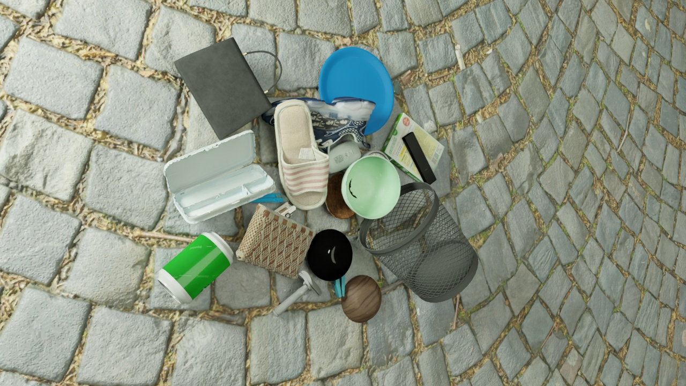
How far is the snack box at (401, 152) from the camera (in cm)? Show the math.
Edge pixels: (390, 129), (436, 168)
True span across the line of sight ≈ 16.2 cm
Apparent span = sqrt((436 - 390)^2 + (168 - 129)^2) = 60 px
Focal length ≈ 490 px
Depth = focal length * true span / apparent span = 490 * 16.2 / 60 = 132.3 cm
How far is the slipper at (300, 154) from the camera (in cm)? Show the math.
Edge pixels: (297, 99), (308, 210)
True span across the line of sight ≈ 24.9 cm
Apparent span = sqrt((308 - 297)^2 + (210 - 99)^2) = 112 px
Depth = focal length * true span / apparent span = 490 * 24.9 / 112 = 108.9 cm
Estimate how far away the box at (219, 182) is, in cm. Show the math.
Edge pixels: (174, 205), (264, 169)
True span across the line of sight ≈ 19.8 cm
Apparent span = sqrt((264 - 174)^2 + (205 - 169)^2) = 97 px
Depth = focal length * true span / apparent span = 490 * 19.8 / 97 = 100.0 cm
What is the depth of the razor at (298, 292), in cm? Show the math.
Edge pixels: (272, 312), (319, 288)
True span across the line of sight ≈ 12.1 cm
Apparent span = sqrt((319 - 272)^2 + (312 - 288)^2) = 53 px
Depth = focal length * true span / apparent span = 490 * 12.1 / 53 = 111.9 cm
